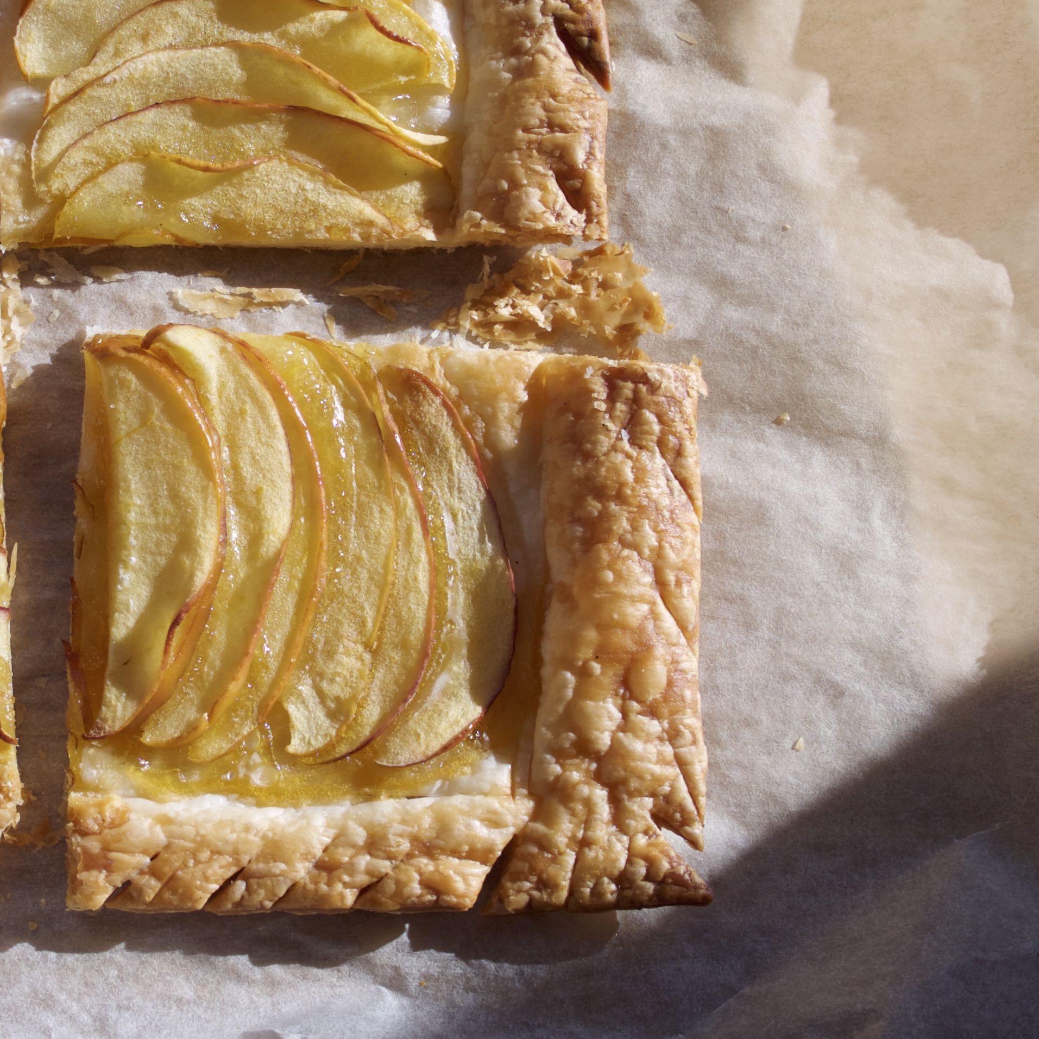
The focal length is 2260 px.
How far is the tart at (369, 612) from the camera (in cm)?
38.5
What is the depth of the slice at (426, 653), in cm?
38.5
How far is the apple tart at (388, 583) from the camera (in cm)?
38.5
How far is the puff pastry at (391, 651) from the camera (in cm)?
38.5
